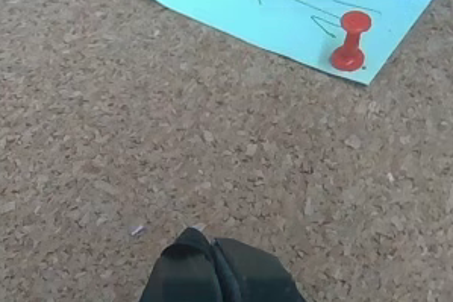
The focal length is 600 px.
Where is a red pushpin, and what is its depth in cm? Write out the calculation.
Pixel: (349, 58)
Edges: (344, 71), (360, 11)
Size in pixels = √((360 − 344)² + (71 − 11)²) = 62 px
Real size ≈ 1.4 cm
Depth = focal length × real size ÷ size in pixels = 600 × 1.4 ÷ 62 = 13.5 cm
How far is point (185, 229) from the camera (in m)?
0.112
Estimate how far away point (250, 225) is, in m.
0.114
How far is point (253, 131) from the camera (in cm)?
13.0
